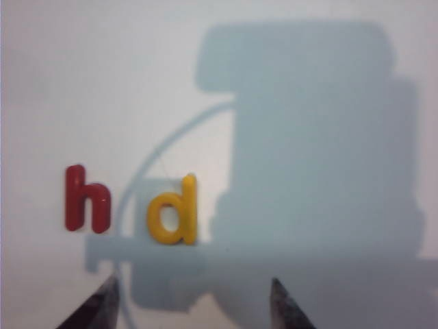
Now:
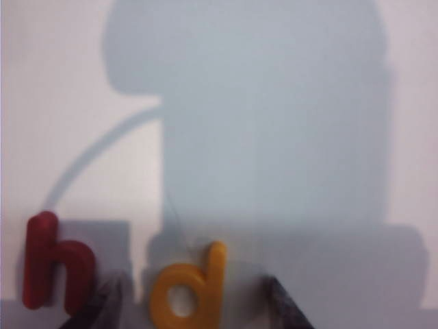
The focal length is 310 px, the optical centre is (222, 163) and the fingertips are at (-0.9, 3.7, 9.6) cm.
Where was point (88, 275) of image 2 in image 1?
[106, 205]
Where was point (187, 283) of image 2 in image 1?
[169, 201]
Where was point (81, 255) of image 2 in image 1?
[100, 189]
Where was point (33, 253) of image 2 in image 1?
[70, 192]
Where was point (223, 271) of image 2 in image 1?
[194, 194]
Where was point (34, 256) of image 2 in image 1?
[71, 192]
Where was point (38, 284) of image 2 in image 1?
[74, 210]
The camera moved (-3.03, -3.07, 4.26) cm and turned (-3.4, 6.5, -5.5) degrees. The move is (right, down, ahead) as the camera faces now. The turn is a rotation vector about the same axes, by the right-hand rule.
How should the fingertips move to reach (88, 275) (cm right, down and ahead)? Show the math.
In image 1: (106, 205)
Lens distortion: small
Without the rotation = (106, 205) rotated by (3.4, -6.5, 5.5) degrees = (62, 175)
Parallax in y = 175 - 275 = -100 px
Pixels from centre = 175 - 163 = 12 px
Depth = (focal length · move down - pixels from centre · move ahead) / parallax = (310 · (-3.07) - 12 · 4.26) / (-100) = (-951.7 - 51.12) / (-100) = -1002.82 / (-100) = 10.0 cm
Right of the camera = (x - centre x) · depth / focal length = (88 - 222) · 10.0 / 310 = -4.3 cm
Down from the camera = (y - centre y) · depth / focal length = (275 - 163) · 10.0 / 310 = 3.6 cm
From the fingertips = (right, down, depth) - fingertips = (-4.3, 3.6, 10.0) - (-0.9, 3.7, 9.6) = (-3.4, -0.1, 0.4) cm
Would the fingertips close on that exact spot? maybe
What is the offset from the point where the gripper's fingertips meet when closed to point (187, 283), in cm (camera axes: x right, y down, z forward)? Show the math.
In image 1: (169, 201)
Lens distortion: small
Without the rotation = (169, 201) rotated by (3.4, -6.5, 5.5) degrees = (130, 176)
Parallax in y = 176 - 283 = -107 px
Pixels from centre = 176 - 163 = 13 px
Depth = (focal length · move down - pixels from centre · move ahead) / parallax = (310 · (-3.07) - 13 · 4.26) / (-107) = (-951.7 - 55.38) / (-107) = -1007.08 / (-107) = 9.4 cm
Right of the camera = (x - centre x) · depth / focal length = (187 - 222) · 9.4 / 310 = -1.1 cm
Down from the camera = (y - centre y) · depth / focal length = (283 - 163) · 9.4 / 310 = 3.6 cm
From the fingertips = (right, down, depth) - fingertips = (-1.1, 3.6, 9.4) - (-0.9, 3.7, 9.6) = (-0.2, -0.1, -0.2) cm
Would the fingertips close on that exact spot? yes
